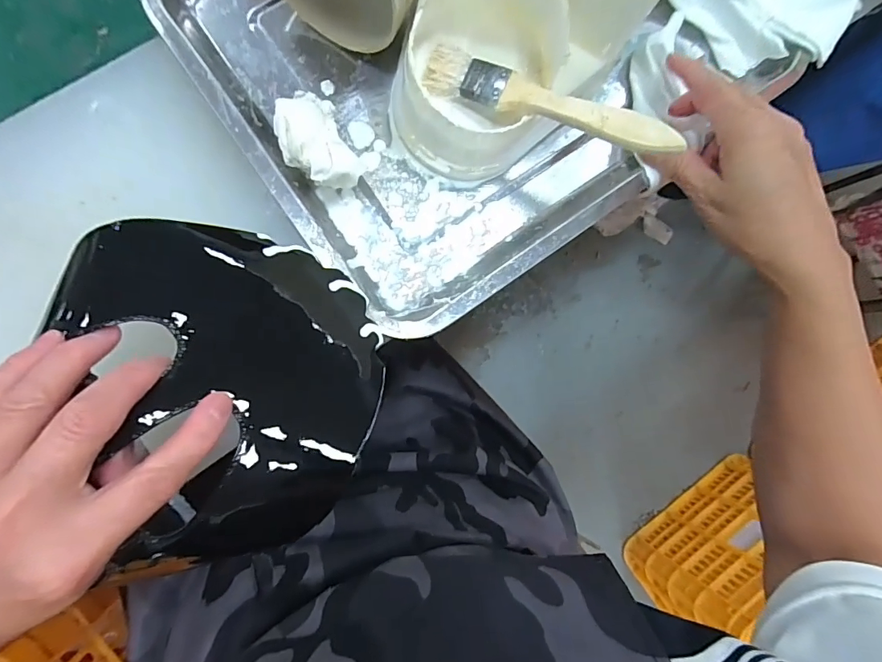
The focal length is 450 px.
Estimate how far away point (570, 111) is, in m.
0.242
